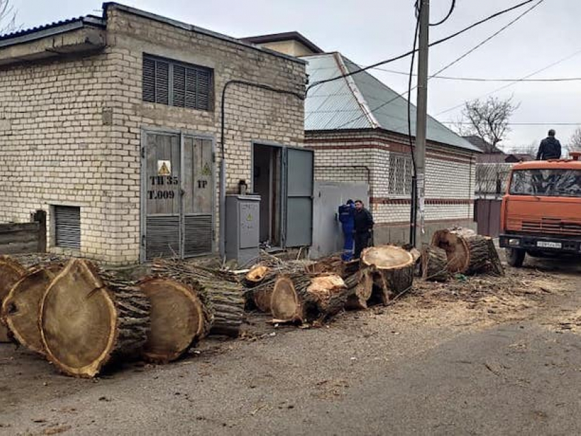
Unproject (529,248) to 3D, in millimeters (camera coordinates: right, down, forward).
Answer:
(5227, 665, 13336)

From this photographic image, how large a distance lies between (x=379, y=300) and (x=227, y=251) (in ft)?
9.79

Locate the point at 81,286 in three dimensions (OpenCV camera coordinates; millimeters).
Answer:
(-1927, 634, 5625)

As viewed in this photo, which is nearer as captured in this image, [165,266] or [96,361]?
[96,361]

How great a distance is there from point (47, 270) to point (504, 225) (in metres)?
10.5

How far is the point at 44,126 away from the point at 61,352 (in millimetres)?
5362

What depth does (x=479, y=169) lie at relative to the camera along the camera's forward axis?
35188 mm

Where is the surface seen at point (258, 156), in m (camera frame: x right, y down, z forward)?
(-0.69, -1.33, 13.24)

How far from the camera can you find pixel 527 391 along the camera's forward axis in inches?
213

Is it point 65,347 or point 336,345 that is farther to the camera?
point 336,345

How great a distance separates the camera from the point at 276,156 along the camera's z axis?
485 inches

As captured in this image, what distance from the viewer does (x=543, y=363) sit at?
6277mm

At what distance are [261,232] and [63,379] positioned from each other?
7.76 m

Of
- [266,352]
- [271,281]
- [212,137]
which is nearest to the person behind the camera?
[266,352]

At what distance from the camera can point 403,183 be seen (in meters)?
17.9

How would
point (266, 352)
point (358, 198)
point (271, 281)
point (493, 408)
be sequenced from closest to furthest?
point (493, 408)
point (266, 352)
point (271, 281)
point (358, 198)

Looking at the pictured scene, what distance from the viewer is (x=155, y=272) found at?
6.89 m

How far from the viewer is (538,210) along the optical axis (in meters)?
13.2

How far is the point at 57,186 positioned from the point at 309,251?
568 cm

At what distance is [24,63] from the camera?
33.0ft

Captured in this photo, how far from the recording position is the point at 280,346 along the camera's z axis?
6.88 m

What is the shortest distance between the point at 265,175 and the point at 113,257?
190 inches

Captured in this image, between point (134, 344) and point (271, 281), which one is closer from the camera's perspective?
point (134, 344)
